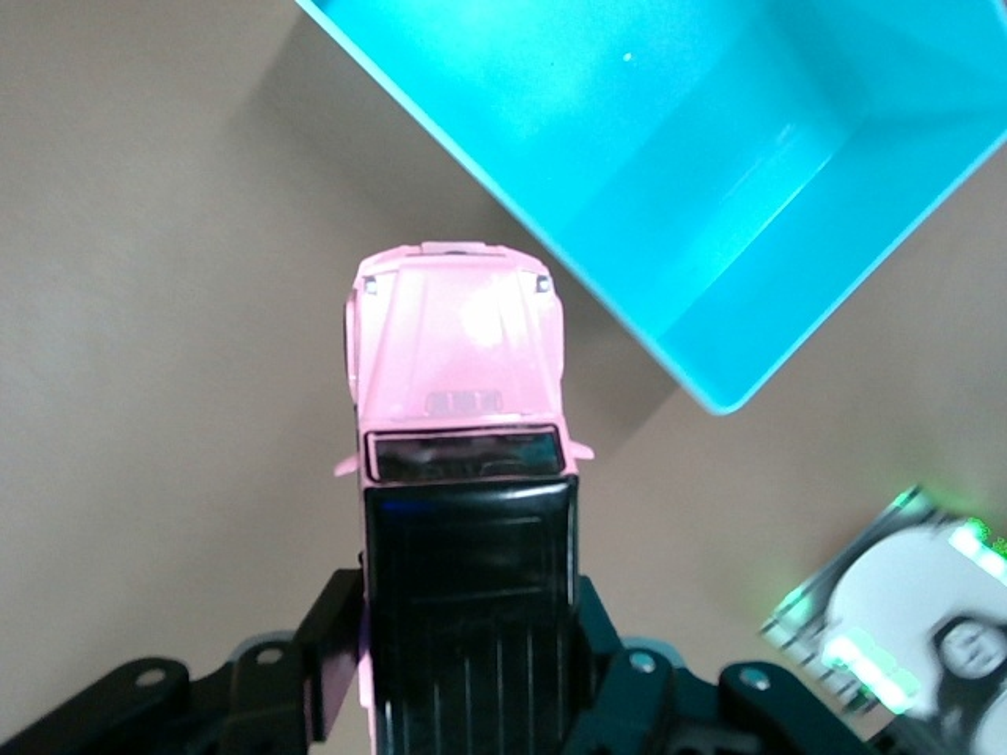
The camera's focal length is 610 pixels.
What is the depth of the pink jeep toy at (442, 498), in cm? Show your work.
Physical size ≈ 4.4 cm
Edges: (362, 498), (575, 498)
Size in the image = 575 − 362 = 213 px
Distance from the camera = focal length × physical size / size in the image = 610 × 4.4 / 213 = 12.6 cm
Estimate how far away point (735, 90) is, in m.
0.356
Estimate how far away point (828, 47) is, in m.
0.345
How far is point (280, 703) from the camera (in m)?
0.100
